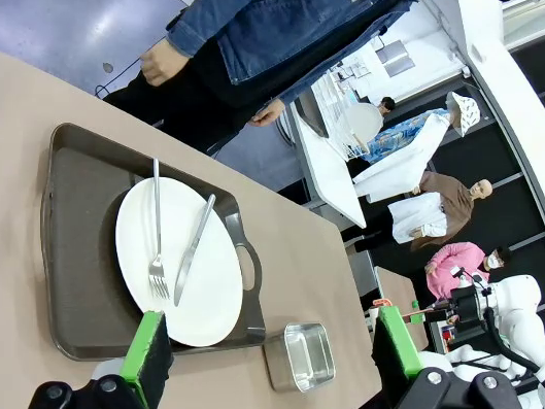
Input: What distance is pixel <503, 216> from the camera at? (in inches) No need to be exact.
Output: Around 143 inches.
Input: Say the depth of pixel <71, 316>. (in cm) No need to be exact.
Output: The depth is 35 centimetres.
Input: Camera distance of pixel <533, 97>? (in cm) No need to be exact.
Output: Depth: 347 centimetres.
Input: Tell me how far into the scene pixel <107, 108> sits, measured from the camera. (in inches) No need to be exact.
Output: Depth: 21 inches.
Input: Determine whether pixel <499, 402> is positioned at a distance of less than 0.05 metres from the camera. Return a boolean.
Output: False
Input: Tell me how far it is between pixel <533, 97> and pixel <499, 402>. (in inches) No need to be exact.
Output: About 184 inches.
